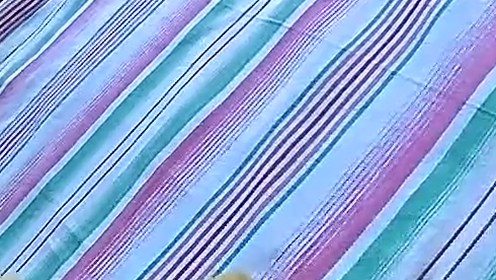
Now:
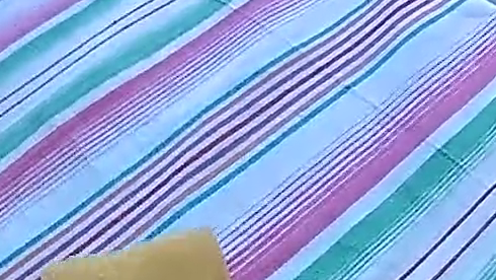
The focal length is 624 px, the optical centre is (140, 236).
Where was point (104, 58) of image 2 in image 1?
[188, 98]
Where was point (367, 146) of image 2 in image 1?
[416, 122]
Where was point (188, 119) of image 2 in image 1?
[262, 135]
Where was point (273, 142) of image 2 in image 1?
[335, 138]
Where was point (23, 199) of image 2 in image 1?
[138, 233]
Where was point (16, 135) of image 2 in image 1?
[126, 181]
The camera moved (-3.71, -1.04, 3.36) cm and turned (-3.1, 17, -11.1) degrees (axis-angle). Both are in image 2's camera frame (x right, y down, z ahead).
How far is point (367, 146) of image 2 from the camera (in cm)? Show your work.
In image 1: (416, 122)
Lens distortion: too large to triangulate
Depth by eye ≈ 22.1 cm
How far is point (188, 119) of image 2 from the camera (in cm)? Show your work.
In image 1: (262, 135)
Lens distortion: small
Corrected for the turn = (262, 135) rotated by (3.1, -17, 11.1) degrees = (97, 110)
Parallax in x = 97 - 188 = -91 px
Pixels from centre = 97 - 140 = -43 px
Depth = (focal length * move right - pixels from centre * move ahead) / parallax = (624 * (-3.71) - (-43) * 3.36) / (-91) = (-2315.04 - (-144.48)) / (-91) = -2170.56 / (-91) = 23.9 cm
